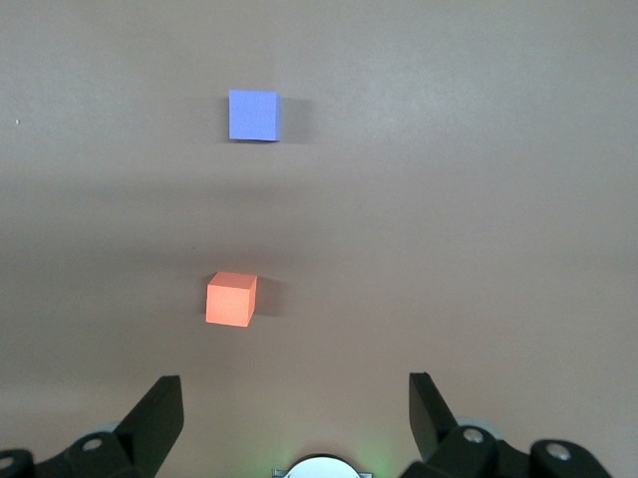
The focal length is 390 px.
1. need distance the spot at (210, 455) to the spot at (374, 31)
1. 0.206 m 2. 0.108 m 3. 0.747 m 4. 0.392 m
3
2. What's the camera's distance to the spot at (253, 223)?
1. 4.386 m 2. 2.238 m 3. 0.583 m 4. 1.142 m
3
3. What's the depth of the spot at (374, 31) in this frame?
1. 0.251 m 2. 0.512 m
2
4. In this image, is the spot at (258, 232) over 1 m away from the camera?
1. No 2. Yes
1
5. Based on this photo, what's the distance between the spot at (558, 171) and the spot at (506, 358)?
1. 0.216 m 2. 0.310 m 3. 0.446 m 4. 0.640 m
2
6. The spot at (558, 171) is how far from the camera?
1. 1.742 m 2. 1.193 m 3. 0.818 m 4. 0.560 m
4
